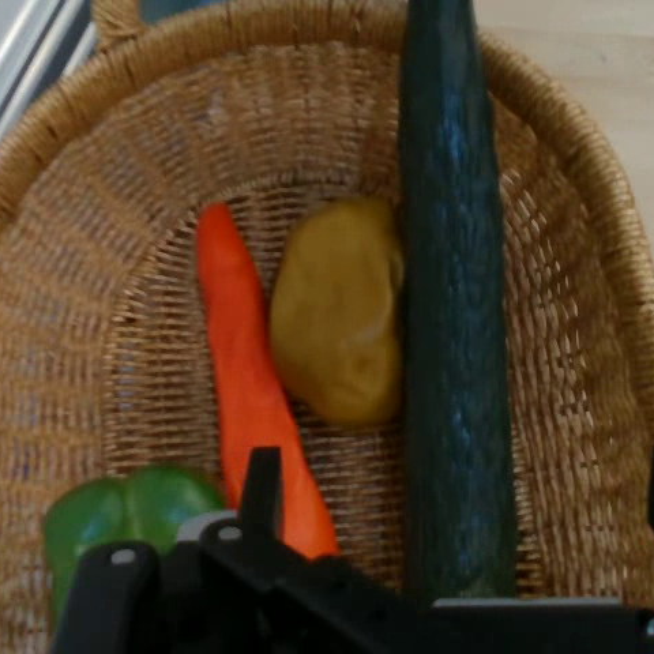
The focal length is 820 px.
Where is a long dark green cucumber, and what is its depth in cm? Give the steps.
Position in the image: (461, 517)
Opposite edges: (406, 301), (502, 299)
Apparent size = sqrt((502 - 406)**2 + (301 - 299)**2) = 96 px
Physical size ~ 3.4 cm
Depth = focal length * physical size / apparent size = 820 * 3.4 / 96 = 29.0 cm
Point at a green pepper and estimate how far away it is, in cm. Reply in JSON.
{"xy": [146, 507], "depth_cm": 26.6}
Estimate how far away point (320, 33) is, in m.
0.34
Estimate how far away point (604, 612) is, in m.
0.10
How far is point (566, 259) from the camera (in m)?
0.32
